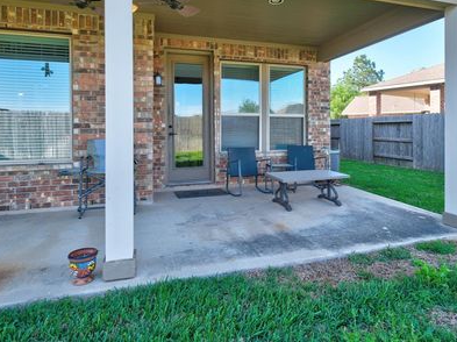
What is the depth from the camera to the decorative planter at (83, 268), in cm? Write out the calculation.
Edge pixels: (82, 247), (82, 284)
True size across the view ≈ 26.6 cm
Size in the image = 284 − 247 = 37 px
Focal length ≈ 310 px
Distance = focal length × true size ÷ size in the image = 310 × 26.6 ÷ 37 = 222.9 cm
